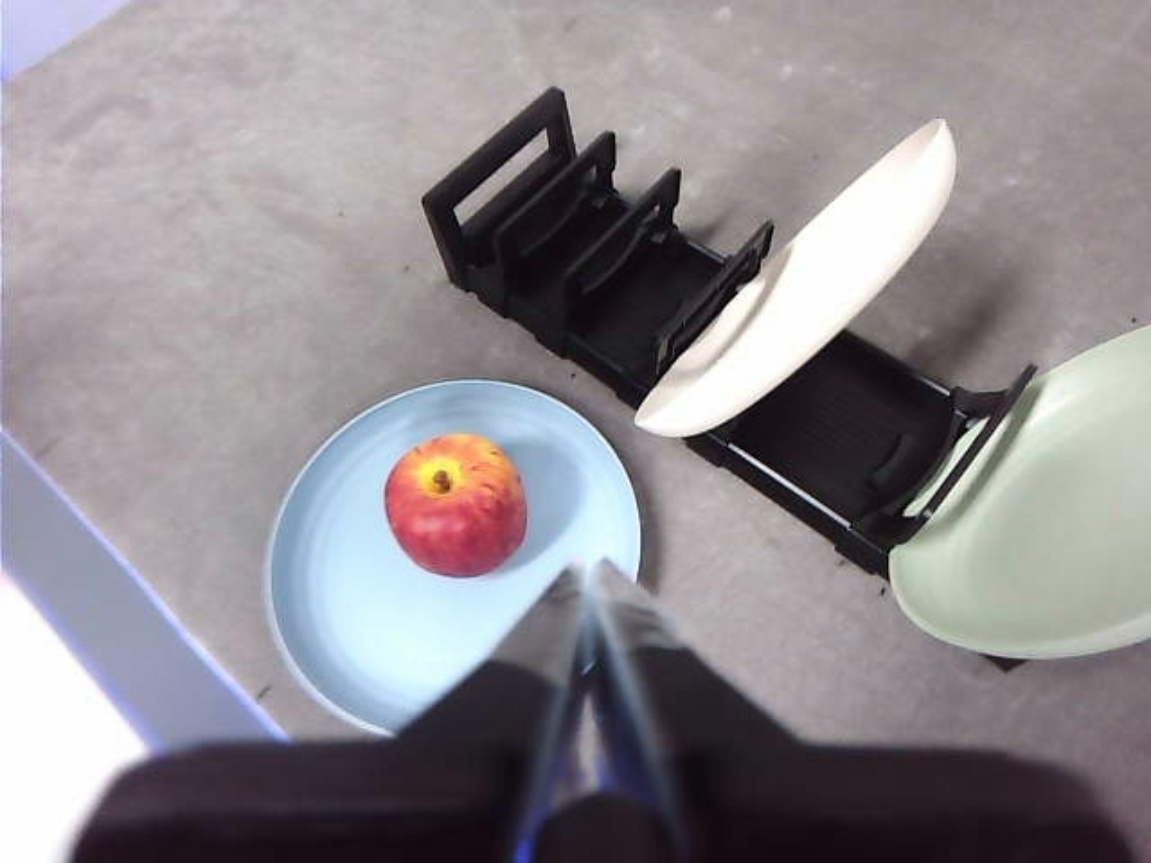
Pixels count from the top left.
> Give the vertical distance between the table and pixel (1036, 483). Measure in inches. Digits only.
1.5
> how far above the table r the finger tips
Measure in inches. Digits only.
11.7
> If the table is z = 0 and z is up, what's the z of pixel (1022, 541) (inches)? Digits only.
2.1
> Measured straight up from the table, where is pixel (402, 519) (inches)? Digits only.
2.8
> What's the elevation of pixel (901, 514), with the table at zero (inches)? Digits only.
1.1
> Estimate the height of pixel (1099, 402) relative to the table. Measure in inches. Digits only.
2.3
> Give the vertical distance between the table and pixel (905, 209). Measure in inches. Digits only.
7.3
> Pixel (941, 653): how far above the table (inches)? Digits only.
0.0
